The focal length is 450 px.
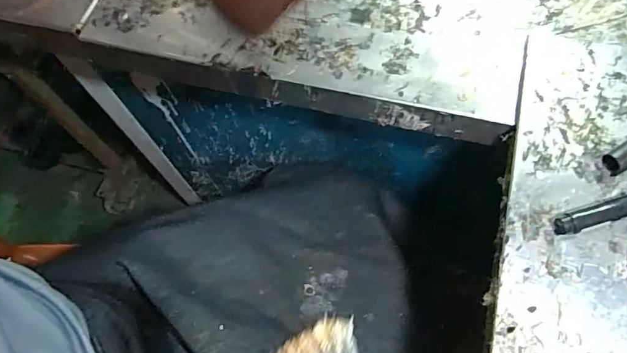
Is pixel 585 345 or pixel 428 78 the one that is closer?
pixel 585 345

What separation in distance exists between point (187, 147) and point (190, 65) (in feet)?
1.184

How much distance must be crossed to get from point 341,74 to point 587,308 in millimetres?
271

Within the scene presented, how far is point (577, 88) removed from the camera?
376mm

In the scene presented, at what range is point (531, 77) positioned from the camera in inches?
15.16

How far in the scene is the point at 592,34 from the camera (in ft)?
1.326

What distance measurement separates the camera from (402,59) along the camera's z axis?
412 mm

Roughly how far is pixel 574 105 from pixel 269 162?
0.472 metres

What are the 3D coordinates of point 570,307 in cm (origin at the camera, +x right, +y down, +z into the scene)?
(18.2, 9.2, 30.6)

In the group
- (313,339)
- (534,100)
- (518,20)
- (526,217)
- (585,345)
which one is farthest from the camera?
(518,20)

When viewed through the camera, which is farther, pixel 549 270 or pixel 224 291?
pixel 224 291

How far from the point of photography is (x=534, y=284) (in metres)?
0.314

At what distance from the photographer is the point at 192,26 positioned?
45.2cm

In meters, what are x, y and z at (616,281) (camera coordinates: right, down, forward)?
(0.217, 0.075, 0.310)

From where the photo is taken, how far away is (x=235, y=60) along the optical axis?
42.7 centimetres

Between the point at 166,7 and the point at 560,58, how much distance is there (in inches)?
14.89

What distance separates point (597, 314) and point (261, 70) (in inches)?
13.25

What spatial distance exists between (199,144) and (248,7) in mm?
412

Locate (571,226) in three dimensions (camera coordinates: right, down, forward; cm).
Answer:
(18.9, 3.6, 31.8)

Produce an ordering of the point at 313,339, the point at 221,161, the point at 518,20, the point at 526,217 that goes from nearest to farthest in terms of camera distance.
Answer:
the point at 313,339 < the point at 526,217 < the point at 518,20 < the point at 221,161

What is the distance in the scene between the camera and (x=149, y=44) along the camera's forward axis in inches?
17.60

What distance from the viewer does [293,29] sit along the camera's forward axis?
43.6 cm
